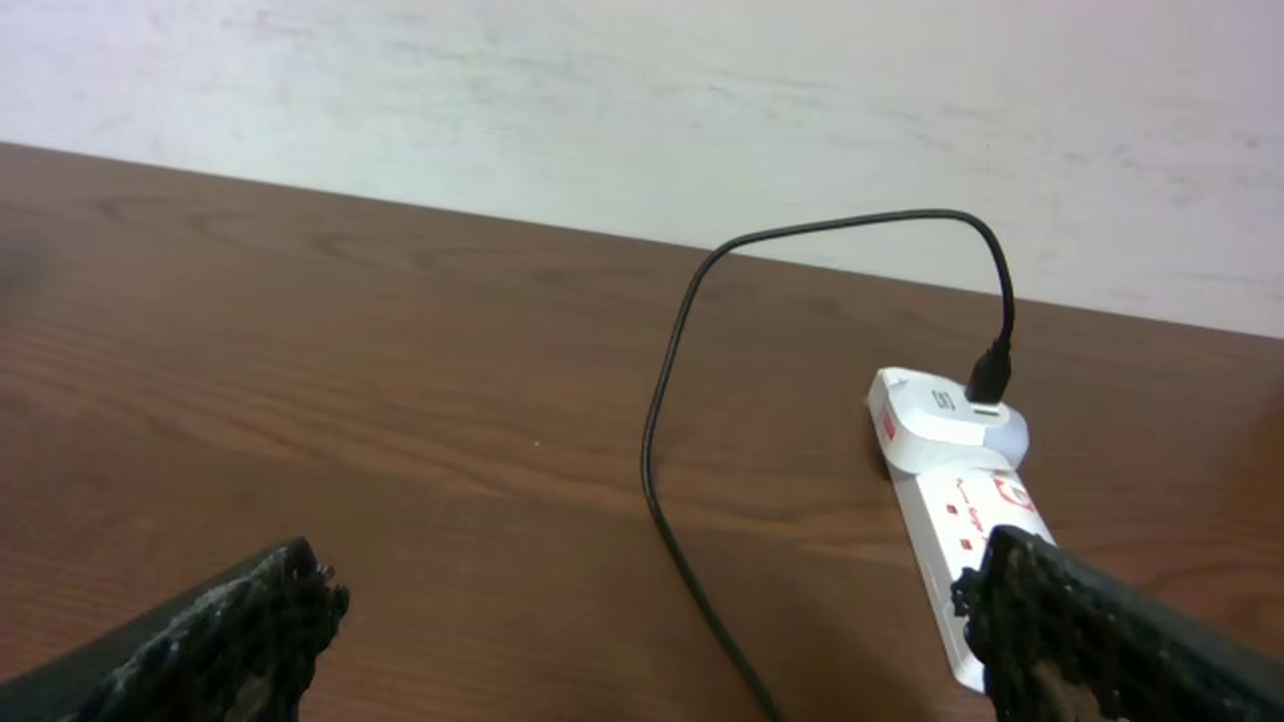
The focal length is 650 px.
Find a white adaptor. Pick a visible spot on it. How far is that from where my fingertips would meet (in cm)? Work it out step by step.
Where the fingertips would meet: pixel (634, 596), depth ≈ 9.5 cm
White adaptor: pixel (951, 440), depth ≈ 33.5 cm
Ahead = object depth − fingertip depth = 33.5 − 9.5 = 24.0 cm
Right of the fingertips ≈ 16.3 cm
Down from the fingertips ≈ 0.8 cm
Distance = √(ahead² + right² + down²) = √(24.0² + 16.3² + 0.8²) = 29.0 cm
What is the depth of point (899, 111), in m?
0.532
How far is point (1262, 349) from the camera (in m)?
0.568
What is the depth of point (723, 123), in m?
0.556
